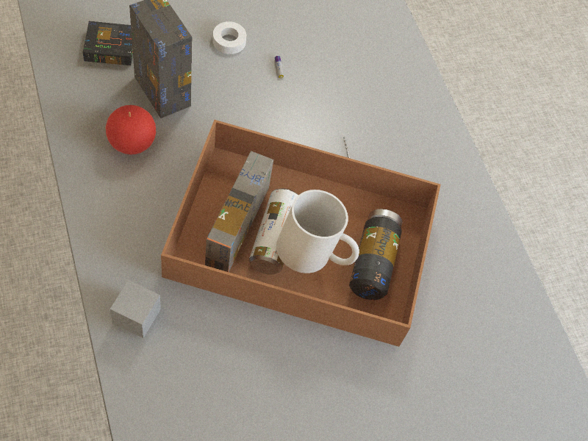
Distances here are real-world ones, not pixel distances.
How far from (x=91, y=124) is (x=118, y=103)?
63 millimetres

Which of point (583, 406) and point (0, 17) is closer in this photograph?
point (583, 406)

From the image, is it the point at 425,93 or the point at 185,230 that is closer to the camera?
the point at 185,230

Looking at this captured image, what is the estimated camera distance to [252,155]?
1.360m

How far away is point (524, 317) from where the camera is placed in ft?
4.511

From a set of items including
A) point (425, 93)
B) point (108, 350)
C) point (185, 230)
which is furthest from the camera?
point (425, 93)

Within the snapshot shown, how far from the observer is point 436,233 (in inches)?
56.44

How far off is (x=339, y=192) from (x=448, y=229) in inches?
7.52

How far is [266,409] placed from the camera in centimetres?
125.4

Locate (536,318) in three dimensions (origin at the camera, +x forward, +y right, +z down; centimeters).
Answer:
(137.7, 38.5, 15.6)

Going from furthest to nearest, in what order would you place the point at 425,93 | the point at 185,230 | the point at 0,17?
1. the point at 0,17
2. the point at 425,93
3. the point at 185,230

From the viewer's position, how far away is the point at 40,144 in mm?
2353

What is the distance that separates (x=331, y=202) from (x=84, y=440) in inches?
40.28

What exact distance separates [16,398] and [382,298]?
1055mm

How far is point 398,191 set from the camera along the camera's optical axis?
4.701ft

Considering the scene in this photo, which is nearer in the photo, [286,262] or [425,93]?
[286,262]

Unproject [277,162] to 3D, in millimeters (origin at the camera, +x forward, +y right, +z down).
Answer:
(1452, -28, -98)

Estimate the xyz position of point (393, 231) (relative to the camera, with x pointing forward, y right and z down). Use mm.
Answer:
(1356, 156, 18)

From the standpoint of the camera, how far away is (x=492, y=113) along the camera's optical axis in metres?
2.584

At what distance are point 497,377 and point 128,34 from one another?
2.809ft

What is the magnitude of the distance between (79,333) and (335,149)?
3.074 ft

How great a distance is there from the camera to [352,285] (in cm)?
132.6

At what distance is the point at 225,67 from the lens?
1.555 metres
